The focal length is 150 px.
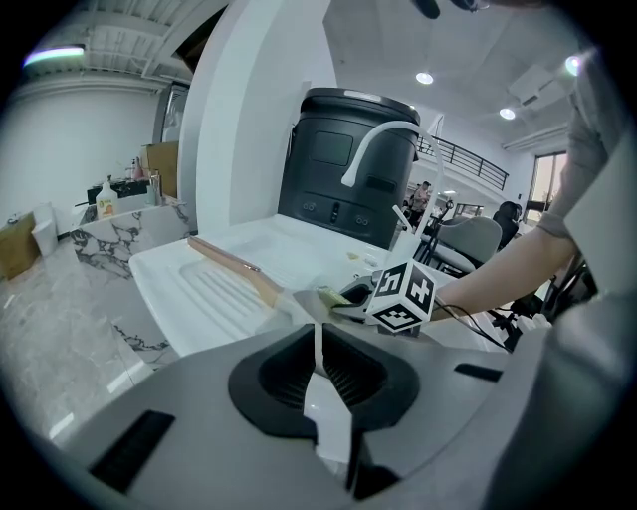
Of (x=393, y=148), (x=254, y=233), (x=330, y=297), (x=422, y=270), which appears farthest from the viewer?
(x=393, y=148)

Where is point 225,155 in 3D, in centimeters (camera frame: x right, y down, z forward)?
(-25.6, -26.9, 33.9)

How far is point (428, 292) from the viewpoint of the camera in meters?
0.179

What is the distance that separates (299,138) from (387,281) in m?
0.663

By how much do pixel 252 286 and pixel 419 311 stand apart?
0.869 ft

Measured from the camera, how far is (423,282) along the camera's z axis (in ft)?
0.594

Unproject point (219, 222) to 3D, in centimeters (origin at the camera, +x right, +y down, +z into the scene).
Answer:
(-31.4, -9.6, 43.0)

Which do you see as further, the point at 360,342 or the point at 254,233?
the point at 254,233

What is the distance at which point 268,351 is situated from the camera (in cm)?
6.6

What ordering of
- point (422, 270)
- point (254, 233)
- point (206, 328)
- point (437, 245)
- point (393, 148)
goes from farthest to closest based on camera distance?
1. point (437, 245)
2. point (393, 148)
3. point (254, 233)
4. point (422, 270)
5. point (206, 328)

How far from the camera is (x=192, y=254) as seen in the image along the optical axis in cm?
25.8

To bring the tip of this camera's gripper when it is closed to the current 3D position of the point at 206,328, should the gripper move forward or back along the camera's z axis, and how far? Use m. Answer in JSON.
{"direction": "forward", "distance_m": 0.037}

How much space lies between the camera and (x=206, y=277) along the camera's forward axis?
236mm

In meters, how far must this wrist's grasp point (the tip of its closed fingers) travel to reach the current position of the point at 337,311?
0.206

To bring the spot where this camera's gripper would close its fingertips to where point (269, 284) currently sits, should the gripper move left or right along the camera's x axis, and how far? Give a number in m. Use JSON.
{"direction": "left", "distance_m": 0.083}

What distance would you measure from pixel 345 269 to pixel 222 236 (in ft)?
1.099

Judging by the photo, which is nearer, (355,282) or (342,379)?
(342,379)

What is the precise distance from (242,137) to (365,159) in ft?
1.419

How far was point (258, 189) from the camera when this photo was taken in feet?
1.503

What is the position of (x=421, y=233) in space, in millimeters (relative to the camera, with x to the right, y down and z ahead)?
(262, -47, 333)

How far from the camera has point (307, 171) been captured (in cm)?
58.5

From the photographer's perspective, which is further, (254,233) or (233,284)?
(254,233)

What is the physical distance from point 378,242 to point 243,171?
575 mm

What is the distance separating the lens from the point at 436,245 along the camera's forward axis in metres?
1.012

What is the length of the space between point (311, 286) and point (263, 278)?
0.160 metres

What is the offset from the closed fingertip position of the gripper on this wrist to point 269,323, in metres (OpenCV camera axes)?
(-0.079, 0.052, 0.096)

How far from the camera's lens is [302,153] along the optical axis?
567 millimetres
